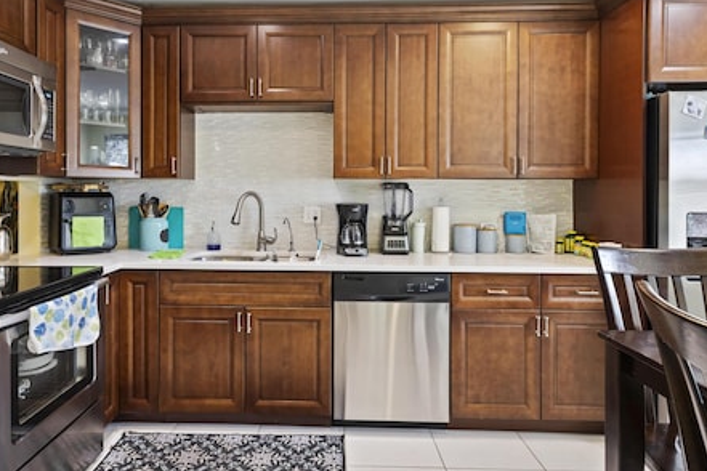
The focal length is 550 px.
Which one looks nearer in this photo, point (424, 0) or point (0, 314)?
point (0, 314)

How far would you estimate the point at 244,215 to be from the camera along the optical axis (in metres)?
3.54

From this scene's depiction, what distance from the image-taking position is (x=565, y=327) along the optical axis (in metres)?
2.97

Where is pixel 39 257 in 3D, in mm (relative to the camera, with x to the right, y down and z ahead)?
(-1790, 123, 3050)

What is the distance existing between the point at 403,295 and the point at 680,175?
141 cm

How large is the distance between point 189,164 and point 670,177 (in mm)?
2613

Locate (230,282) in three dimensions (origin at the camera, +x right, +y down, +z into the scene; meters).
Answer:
(-0.66, 0.25, 2.92)

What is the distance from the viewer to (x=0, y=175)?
8.80ft

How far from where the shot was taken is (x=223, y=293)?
2.93m

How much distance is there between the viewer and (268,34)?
3146mm

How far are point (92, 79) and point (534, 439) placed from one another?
306 cm

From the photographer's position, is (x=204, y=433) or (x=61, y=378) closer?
(x=61, y=378)

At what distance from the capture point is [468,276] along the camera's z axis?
294cm

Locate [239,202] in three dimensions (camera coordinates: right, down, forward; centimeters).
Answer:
(-72, -21, 346)

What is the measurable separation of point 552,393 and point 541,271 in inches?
25.3

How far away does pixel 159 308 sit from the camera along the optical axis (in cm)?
292

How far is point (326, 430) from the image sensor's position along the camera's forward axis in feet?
9.78

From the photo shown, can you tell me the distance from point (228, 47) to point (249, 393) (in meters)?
1.96

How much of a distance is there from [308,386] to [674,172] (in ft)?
6.78

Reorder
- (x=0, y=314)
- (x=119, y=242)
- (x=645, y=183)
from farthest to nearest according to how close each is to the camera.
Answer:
(x=119, y=242)
(x=645, y=183)
(x=0, y=314)

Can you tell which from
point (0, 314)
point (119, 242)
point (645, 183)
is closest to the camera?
point (0, 314)

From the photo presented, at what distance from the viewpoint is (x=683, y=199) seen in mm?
2658

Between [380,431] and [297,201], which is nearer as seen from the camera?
[380,431]
